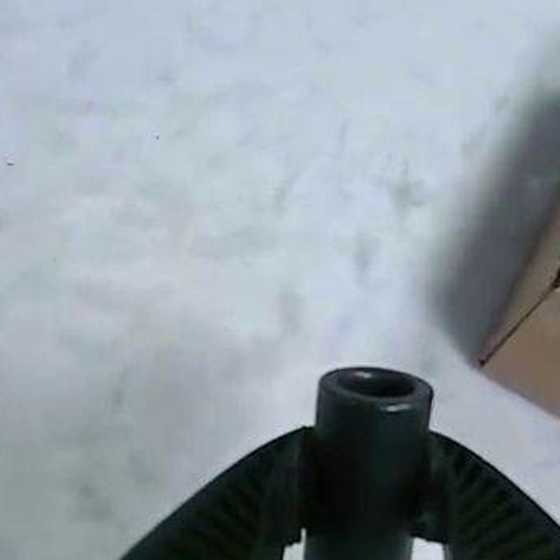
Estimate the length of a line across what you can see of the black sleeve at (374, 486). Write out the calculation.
True size ≈ 1.9 cm
Edge pixels: (316, 482), (427, 490)
Apparent size = √((427 - 316)² + (490 - 482)²) = 111 px
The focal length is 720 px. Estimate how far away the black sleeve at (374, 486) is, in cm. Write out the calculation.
Depth = focal length × true size / apparent size = 720 × 1.9 / 111 = 12.3 cm
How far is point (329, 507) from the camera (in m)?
0.12
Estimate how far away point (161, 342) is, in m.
0.21
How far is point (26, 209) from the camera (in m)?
0.22
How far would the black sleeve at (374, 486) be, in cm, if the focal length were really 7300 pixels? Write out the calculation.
Depth = focal length × true size / apparent size = 7300 × 1.9 / 111 = 125.0 cm
